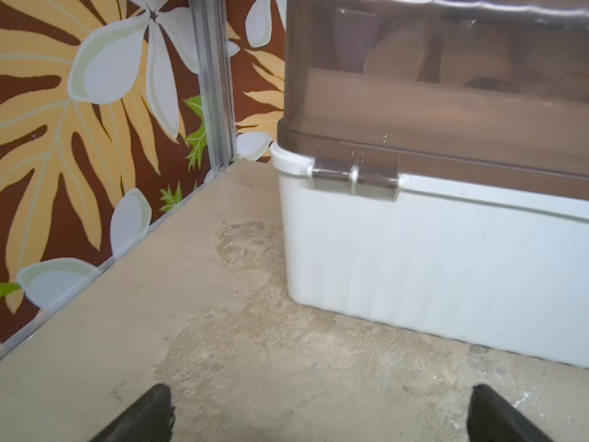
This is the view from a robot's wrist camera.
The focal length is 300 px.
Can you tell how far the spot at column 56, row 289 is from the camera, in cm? Roughly 32.8 centimetres
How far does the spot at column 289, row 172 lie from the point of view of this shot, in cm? Roughly 18.9 centimetres
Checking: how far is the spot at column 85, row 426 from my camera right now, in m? Roughly 0.193 metres
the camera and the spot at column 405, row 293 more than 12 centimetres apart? Yes
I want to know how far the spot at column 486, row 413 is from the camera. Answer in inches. Roughly 3.1 inches
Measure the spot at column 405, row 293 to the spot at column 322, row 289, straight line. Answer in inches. Roughly 2.6 inches
